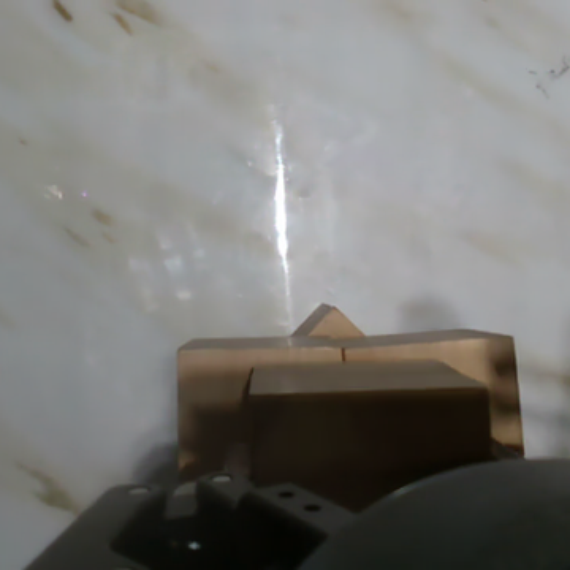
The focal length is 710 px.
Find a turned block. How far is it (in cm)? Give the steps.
Location: (366, 426)
Edges: (252, 439), (487, 431)
Size in pixels = √((487 - 252)² + (439 - 431)²) = 235 px
Real size ≈ 6.1 cm
Depth = focal length · real size / size in pixels = 710 · 6.1 / 235 = 18.4 cm
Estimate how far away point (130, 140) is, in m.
0.368
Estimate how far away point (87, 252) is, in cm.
36.8
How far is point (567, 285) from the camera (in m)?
0.362
